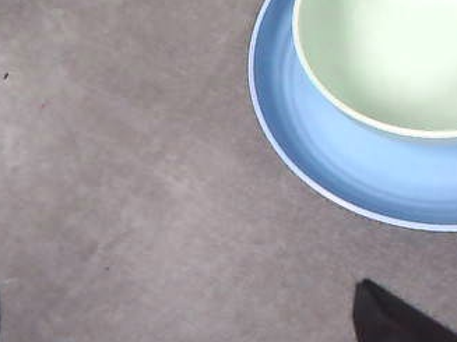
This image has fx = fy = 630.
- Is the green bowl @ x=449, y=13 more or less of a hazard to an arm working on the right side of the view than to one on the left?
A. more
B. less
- A. more
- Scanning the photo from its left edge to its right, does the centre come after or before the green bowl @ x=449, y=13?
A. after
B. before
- B. before
